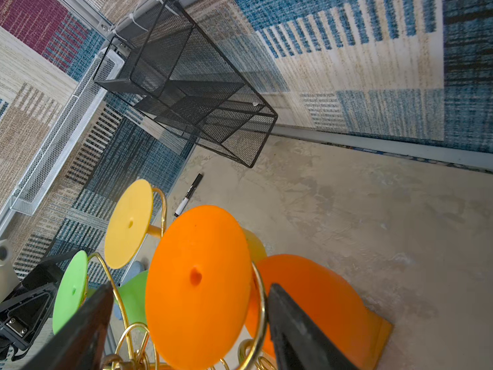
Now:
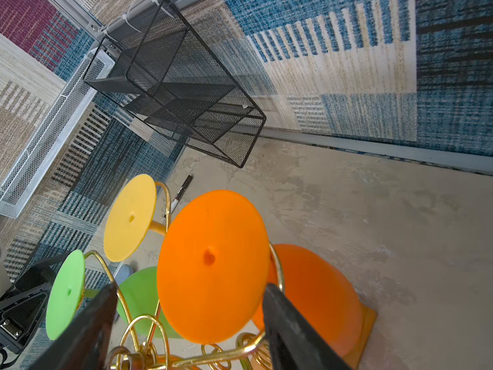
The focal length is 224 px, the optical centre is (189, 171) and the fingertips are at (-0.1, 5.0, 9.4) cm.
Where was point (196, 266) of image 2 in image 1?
[183, 285]
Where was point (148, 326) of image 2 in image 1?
[142, 334]
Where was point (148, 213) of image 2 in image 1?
[145, 220]
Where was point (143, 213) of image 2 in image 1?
[141, 220]
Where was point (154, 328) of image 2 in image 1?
[147, 338]
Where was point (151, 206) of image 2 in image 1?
[148, 213]
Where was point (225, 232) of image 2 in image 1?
[211, 251]
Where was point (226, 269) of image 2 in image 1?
[211, 290]
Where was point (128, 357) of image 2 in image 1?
[120, 365]
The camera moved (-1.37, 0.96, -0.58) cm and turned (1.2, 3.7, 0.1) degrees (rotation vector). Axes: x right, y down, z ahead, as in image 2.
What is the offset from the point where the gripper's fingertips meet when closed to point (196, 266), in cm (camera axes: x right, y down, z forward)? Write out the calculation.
Same point in image 1: (183, 285)
Lens distortion: small
Without the rotation = (183, 285) rotated by (-1.2, -3.7, -0.1) degrees = (169, 291)
Disparity in x = 169 - 196 = -27 px
Pixels from centre = 169 - 189 = -20 px
Depth = (focal length * move right - pixels from centre * move ahead) / disparity = (224 * (-1.37) - (-20) * (-0.58)) / (-27) = (-306.88 - 11.6) / (-27) = -318.48 / (-27) = 11.8 cm
Right of the camera ≈ 0.4 cm
Down from the camera ≈ 4.7 cm
From the fingertips = (right, down, depth) - fingertips = (0.4, 4.7, 11.8) - (-0.1, 5.0, 9.4) = (0.5, -0.3, 2.4) cm
Between the fingers? no
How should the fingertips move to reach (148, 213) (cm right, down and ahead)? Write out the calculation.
Same point in image 1: (145, 220)
Lens distortion: small
Without the rotation = (145, 220) rotated by (-1.2, -3.7, -0.1) degrees = (130, 226)
Disparity in x = 130 - 148 = -18 px
Pixels from centre = 130 - 189 = -59 px
Depth = (focal length * move right - pixels from centre * move ahead) / disparity = (224 * (-1.37) - (-59) * (-0.58)) / (-18) = (-306.88 - 34.22) / (-18) = -341.1 / (-18) = 19.0 cm
Right of the camera ≈ -3.5 cm
Down from the camera ≈ 3.3 cm
From the fingertips = (right, down, depth) - fingertips = (-3.5, 3.3, 19.0) - (-0.1, 5.0, 9.4) = (-3.4, -1.7, 9.6) cm
Between the fingers? no
